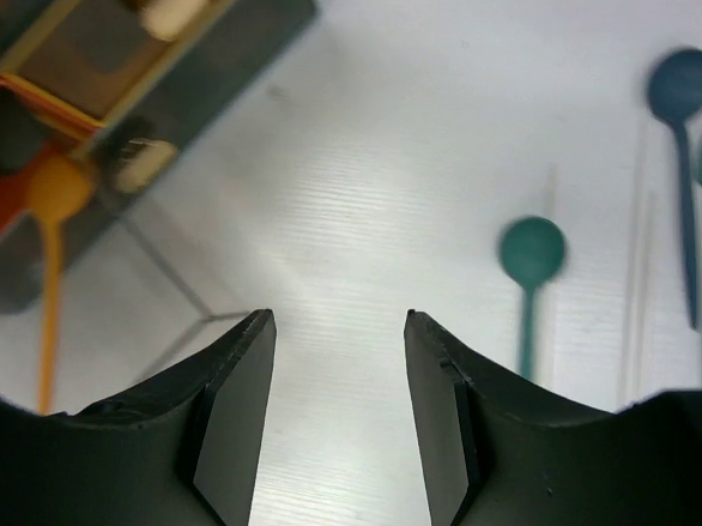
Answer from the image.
Prompt: how far the point at (252, 201) from the point at (265, 338)
Measure in cm. Round it.
Response: 22

Prompt: dist the point at (237, 185) to the point at (58, 212)? Measure in cm. Round it.
Response: 12

Prompt: how much deeper in the frame is the point at (237, 185) than the point at (138, 50)
Measure in cm. Round it.
Response: 8

Prompt: Depth to the point at (277, 319), please. Measure in cm. Round it.
Response: 33

Prompt: The point at (138, 50) is how far from the point at (17, 70)? Measure in cm. Round it.
Response: 7

Prompt: What's the distance from my viewpoint to the point at (17, 70)? Measure in cm. Round it.
Response: 22

Prompt: Guess how far the point at (58, 212) is from the lens. Measure in cm. Round it.
Response: 26

Prompt: Who's closer to the camera, the point at (265, 338) or the point at (252, 201)?
Response: point at (265, 338)

